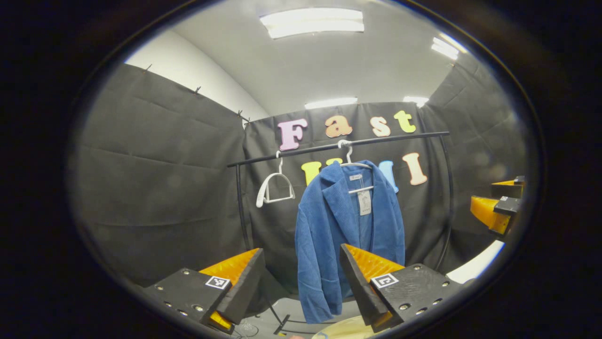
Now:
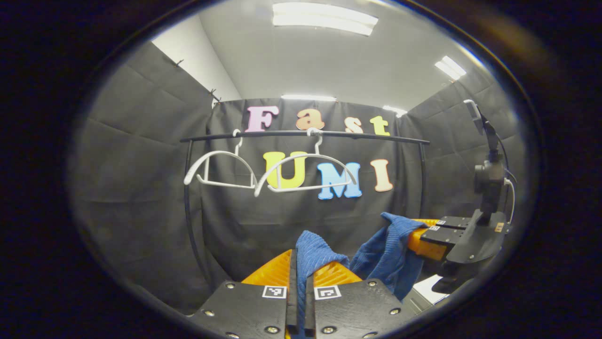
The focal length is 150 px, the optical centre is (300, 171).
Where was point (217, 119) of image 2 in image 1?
[252, 139]
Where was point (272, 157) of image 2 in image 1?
[310, 168]
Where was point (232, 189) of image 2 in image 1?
[278, 201]
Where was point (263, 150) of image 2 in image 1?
[301, 162]
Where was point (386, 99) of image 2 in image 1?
[403, 91]
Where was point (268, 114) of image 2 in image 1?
[298, 127]
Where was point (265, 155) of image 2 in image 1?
[303, 166]
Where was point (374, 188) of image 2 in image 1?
[409, 183]
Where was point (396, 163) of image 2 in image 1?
[426, 154]
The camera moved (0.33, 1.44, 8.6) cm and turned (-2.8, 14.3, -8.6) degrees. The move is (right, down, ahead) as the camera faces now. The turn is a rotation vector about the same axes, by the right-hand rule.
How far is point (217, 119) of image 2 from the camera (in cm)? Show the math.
In image 1: (252, 139)
Lens distortion: too large to triangulate
Depth by eye ≈ 117.8 cm
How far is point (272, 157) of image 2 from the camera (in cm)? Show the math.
In image 1: (310, 168)
Lens distortion: small
Corrected for the turn = (310, 168) rotated by (2.8, -14.3, 8.6) degrees = (273, 159)
Disparity in y = 159 − 157 = 2 px, too small to triangulate
Depth by eye ≈ 111.5 cm
